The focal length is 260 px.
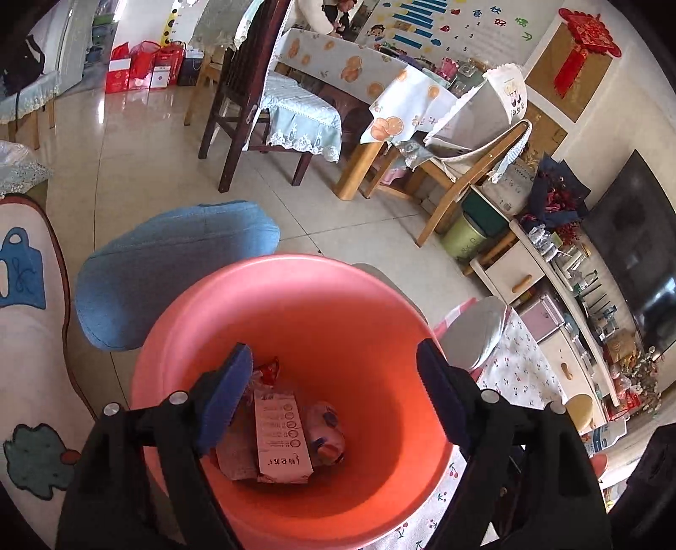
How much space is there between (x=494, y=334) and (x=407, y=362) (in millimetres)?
199

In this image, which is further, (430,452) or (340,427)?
(340,427)

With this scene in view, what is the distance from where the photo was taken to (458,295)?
4.134 ft

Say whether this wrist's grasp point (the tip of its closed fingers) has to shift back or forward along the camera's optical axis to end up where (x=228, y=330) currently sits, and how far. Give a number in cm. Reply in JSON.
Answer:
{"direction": "forward", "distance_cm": 7.0}

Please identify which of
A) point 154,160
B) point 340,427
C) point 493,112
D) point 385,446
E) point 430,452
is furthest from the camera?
point 154,160

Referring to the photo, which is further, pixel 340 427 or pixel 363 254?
pixel 363 254

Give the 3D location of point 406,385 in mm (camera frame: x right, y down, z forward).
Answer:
(68, 101, 220)

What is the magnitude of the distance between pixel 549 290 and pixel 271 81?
5.871 ft

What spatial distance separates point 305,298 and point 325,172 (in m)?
1.38

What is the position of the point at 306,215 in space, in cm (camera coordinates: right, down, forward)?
(-12.2, -26.7, 112.2)

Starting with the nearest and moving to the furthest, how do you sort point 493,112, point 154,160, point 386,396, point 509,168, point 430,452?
point 430,452 → point 386,396 → point 493,112 → point 154,160 → point 509,168

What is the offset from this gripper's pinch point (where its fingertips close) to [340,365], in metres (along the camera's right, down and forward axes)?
(0.007, 0.064, 0.147)

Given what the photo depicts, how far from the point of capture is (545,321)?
105.2 cm

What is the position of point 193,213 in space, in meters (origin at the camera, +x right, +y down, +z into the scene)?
(-0.137, -0.062, 0.222)

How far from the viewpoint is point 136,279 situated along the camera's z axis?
0.615 feet

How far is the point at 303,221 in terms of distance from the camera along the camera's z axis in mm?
1085

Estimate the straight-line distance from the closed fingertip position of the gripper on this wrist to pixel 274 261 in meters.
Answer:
0.09

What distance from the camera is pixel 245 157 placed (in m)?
1.22

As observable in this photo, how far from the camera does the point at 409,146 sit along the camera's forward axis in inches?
45.23

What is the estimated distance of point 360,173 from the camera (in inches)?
48.10

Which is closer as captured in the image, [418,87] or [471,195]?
[418,87]

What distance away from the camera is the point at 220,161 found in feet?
3.65

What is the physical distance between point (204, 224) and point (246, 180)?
0.99m

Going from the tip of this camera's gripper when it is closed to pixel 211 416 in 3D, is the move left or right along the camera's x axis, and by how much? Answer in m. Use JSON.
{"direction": "left", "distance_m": 0.040}

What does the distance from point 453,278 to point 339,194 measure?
774mm

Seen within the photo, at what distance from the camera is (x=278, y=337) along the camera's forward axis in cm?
26.6

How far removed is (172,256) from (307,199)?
1.05m
